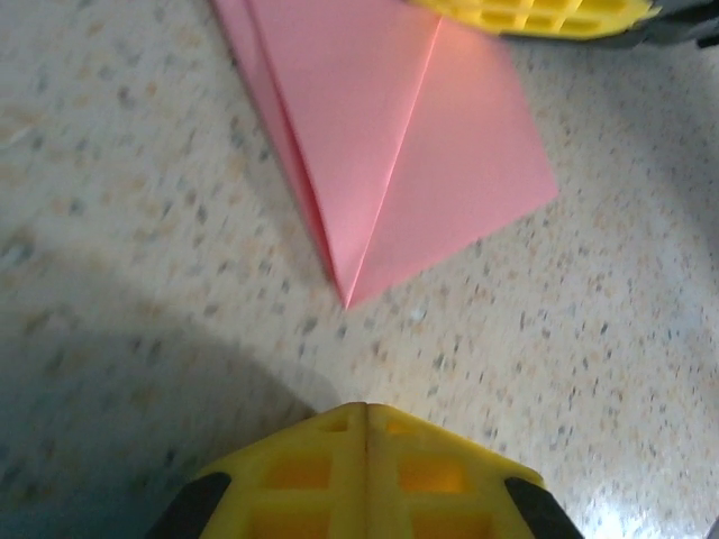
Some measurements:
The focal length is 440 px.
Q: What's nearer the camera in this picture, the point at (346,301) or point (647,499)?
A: The point at (346,301)
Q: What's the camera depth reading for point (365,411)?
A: 8.5 cm
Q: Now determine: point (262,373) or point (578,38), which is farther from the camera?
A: Point (578,38)
